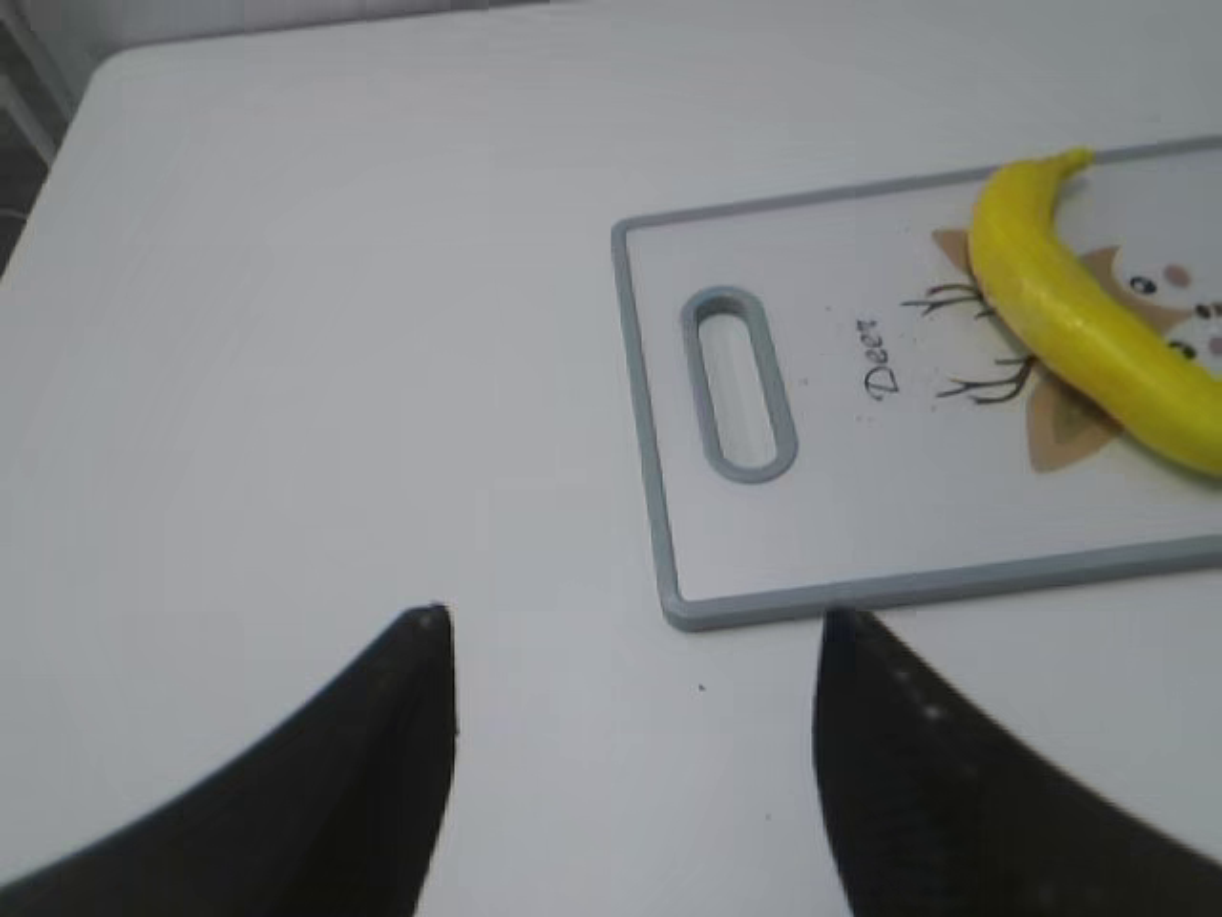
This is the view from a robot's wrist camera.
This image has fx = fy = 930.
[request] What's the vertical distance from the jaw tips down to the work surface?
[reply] Roughly 9 in.
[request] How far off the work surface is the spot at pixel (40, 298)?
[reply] Roughly 0 in.
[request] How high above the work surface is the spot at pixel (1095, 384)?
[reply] Roughly 1 in.
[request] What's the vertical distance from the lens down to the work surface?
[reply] Roughly 14 in.
